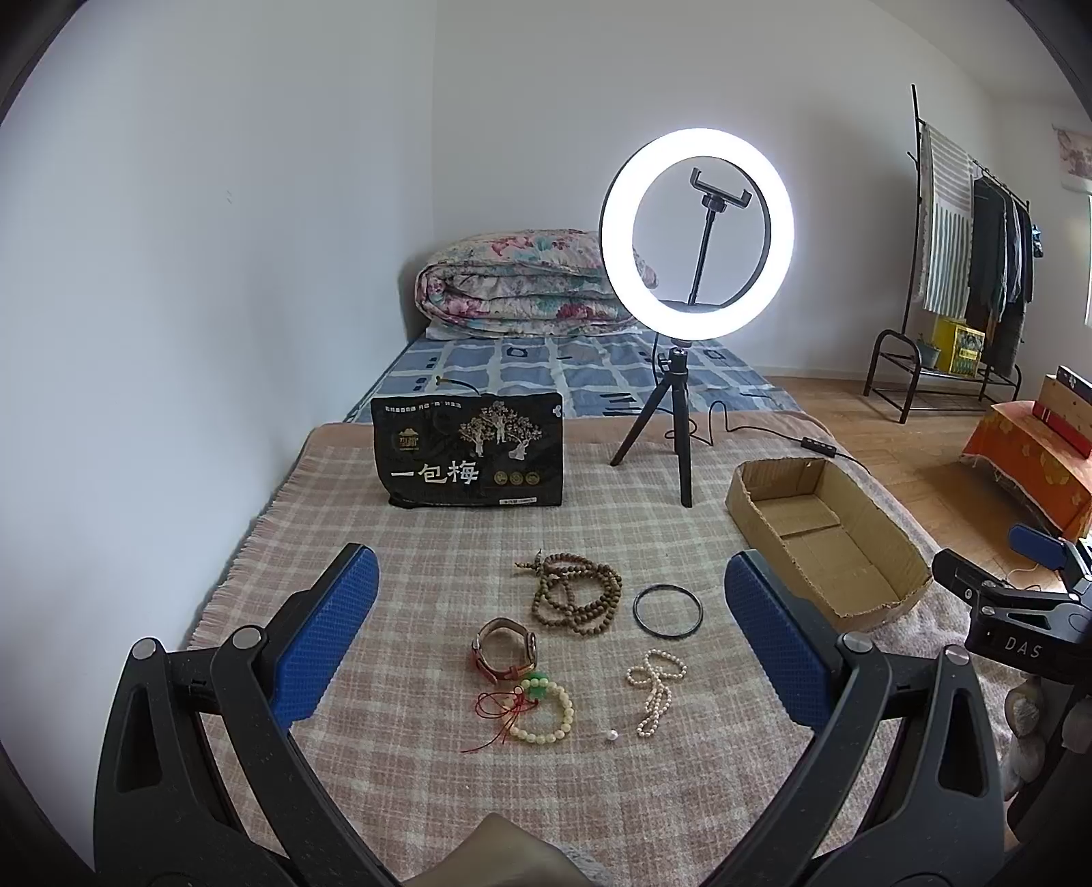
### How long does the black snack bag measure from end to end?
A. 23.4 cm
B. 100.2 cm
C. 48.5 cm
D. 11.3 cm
A

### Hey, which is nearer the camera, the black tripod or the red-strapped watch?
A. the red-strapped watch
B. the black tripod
A

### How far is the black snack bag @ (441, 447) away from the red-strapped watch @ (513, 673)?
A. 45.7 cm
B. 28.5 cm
B

